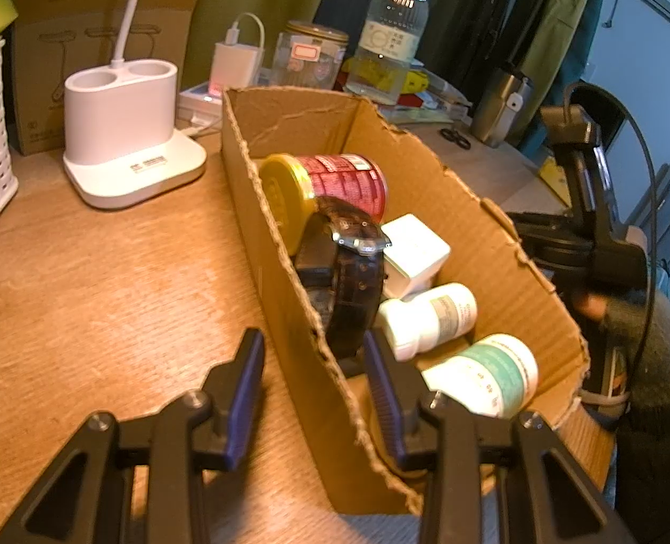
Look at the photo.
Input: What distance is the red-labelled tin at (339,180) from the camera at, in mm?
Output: 169 mm
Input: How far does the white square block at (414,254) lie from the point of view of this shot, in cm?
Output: 15.9 cm
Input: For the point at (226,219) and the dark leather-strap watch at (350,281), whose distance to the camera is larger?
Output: The point at (226,219)
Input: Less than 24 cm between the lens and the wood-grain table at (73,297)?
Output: Yes
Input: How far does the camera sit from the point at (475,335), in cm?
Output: 18.0 cm
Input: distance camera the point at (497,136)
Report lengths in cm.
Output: 51.8 cm
